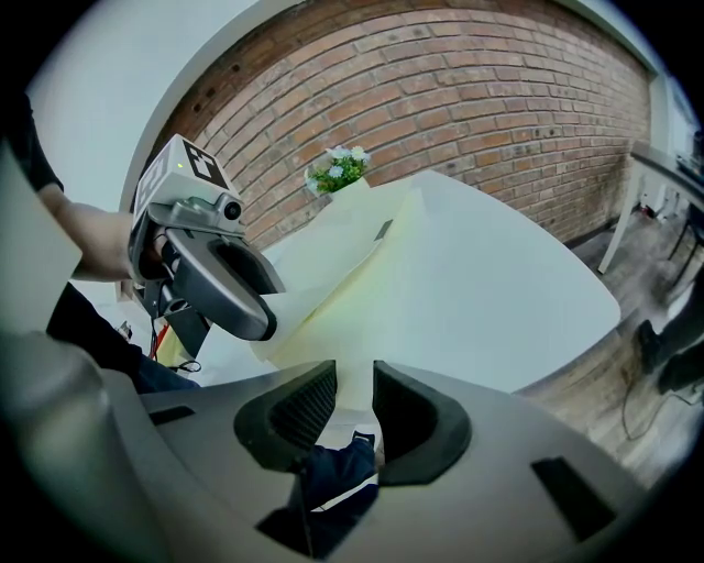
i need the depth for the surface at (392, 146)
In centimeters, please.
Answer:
44.0 cm or so.
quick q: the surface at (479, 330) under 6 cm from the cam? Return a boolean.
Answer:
False
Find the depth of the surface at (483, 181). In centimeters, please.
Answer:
Looks like 48.6 cm.
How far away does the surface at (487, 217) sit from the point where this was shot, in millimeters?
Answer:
Approximately 214 mm.
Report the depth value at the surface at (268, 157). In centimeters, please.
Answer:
45.0 cm or so.
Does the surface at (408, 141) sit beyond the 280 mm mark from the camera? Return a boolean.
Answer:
True
